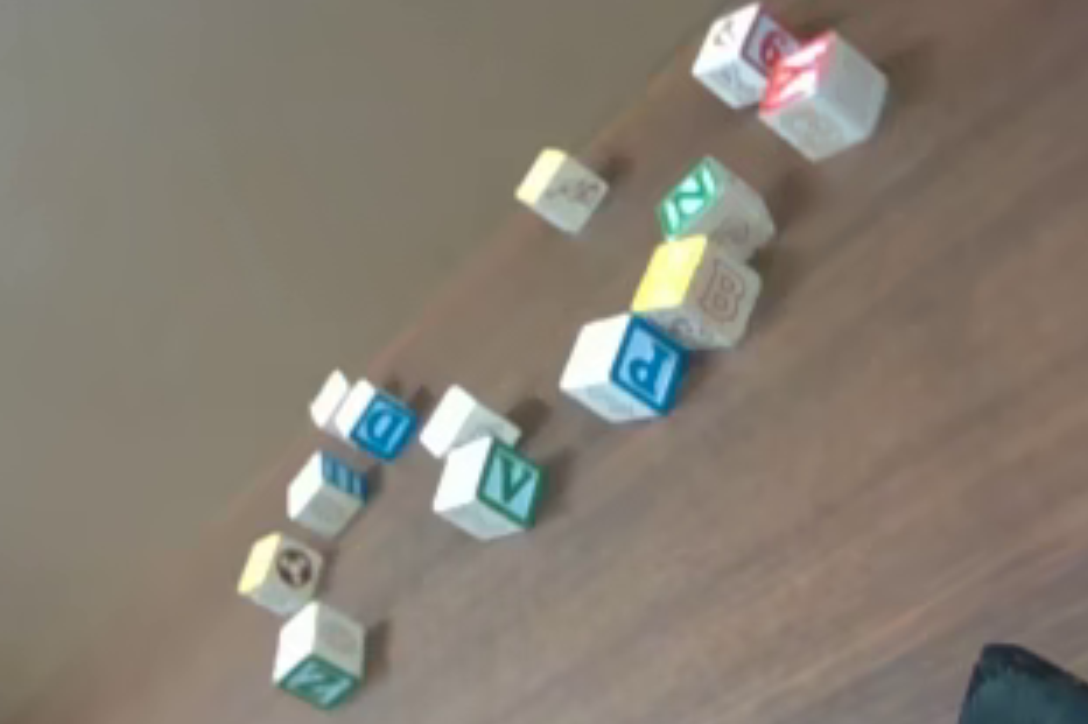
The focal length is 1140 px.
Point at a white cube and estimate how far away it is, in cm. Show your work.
Position in the image: (830, 89)
Edge pixels: (787, 139), (867, 60)
Size in the image = √((867 - 787)² + (139 - 60)²) = 112 px
Real size ≈ 3.9 cm
Depth = focal length · real size / size in the image = 1140 · 3.9 / 112 = 39.7 cm
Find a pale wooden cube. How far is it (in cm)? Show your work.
Position in the image: (327, 638)
Edge pixels: (300, 698), (342, 614)
Size in the image = √((342 - 300)² + (698 - 614)²) = 94 px
Real size ≈ 4.1 cm
Depth = focal length · real size / size in the image = 1140 · 4.1 / 94 = 49.7 cm
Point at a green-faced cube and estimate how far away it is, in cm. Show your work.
Position in the image: (488, 480)
Edge pixels: (445, 463), (532, 515)
Size in the image = √((532 - 445)² + (515 - 463)²) = 101 px
Real size ≈ 4.2 cm
Depth = focal length · real size / size in the image = 1140 · 4.2 / 101 = 47.4 cm
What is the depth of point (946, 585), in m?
0.282
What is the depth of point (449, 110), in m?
0.642
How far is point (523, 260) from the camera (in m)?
0.619
